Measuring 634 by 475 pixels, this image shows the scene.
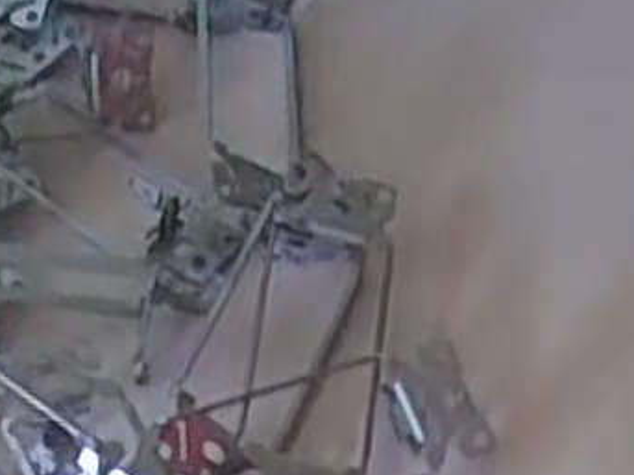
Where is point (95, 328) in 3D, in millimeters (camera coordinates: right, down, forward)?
(-65, 26, 423)

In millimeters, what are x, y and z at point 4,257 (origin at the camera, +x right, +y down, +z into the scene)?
(-94, 6, 432)

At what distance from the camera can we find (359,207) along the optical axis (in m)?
0.426

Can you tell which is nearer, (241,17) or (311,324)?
(311,324)

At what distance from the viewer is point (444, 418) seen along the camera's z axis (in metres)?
0.395

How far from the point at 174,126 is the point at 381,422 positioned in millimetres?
129

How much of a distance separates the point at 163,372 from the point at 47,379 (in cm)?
3.9

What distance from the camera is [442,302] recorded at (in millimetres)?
429

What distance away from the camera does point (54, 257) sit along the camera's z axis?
430 mm

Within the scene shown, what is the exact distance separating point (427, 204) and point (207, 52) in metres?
0.085

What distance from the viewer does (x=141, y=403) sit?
1.323ft

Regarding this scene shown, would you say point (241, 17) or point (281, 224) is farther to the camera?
point (241, 17)

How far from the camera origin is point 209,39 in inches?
18.60

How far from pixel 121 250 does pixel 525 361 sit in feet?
0.397

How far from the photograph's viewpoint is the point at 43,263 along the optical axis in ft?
1.409

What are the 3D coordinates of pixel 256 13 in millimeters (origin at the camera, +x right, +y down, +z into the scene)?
(-21, -76, 495)

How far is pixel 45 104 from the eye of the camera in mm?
464

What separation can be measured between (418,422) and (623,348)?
2.86 inches

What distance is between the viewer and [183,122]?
1.547 feet

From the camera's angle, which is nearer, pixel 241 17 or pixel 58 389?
pixel 58 389

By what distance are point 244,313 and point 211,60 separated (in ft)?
0.312
